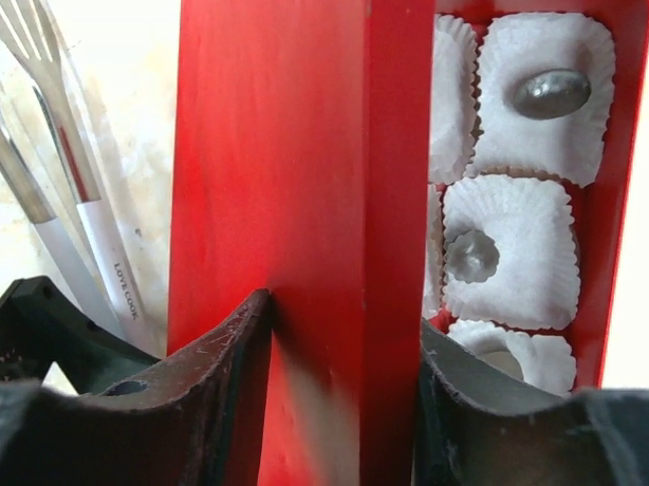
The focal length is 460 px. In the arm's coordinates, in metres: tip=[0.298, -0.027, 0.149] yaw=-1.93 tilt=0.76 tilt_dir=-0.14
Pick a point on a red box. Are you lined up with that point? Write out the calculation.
Red box: at (306, 89)
Spot straight below the gripper: (329, 298)
Offset right in the picture ≈ 0.003 m
Offset up in the picture ≈ 0.059 m
Picture right, in the arm's axes = (cos(yaw), sin(yaw)) = (cos(-1.93), sin(-1.93)) = (-0.352, -0.936)
Picture up, in the arm's axes = (-sin(yaw), cos(yaw)) = (0.936, -0.352)
Move = offset right × picture right + offset up × picture up = 0.003 × (-0.352, -0.936) + 0.059 × (0.936, -0.352) = (0.054, -0.024) m
Goal = tip + move = (0.298, -0.027) + (0.054, -0.024) = (0.352, -0.051) m
Length of the move = √(0.054² + (-0.024)²) = 0.059 m
Lined up (within 0.02 m)? 0.059 ≥ 0.02, so no
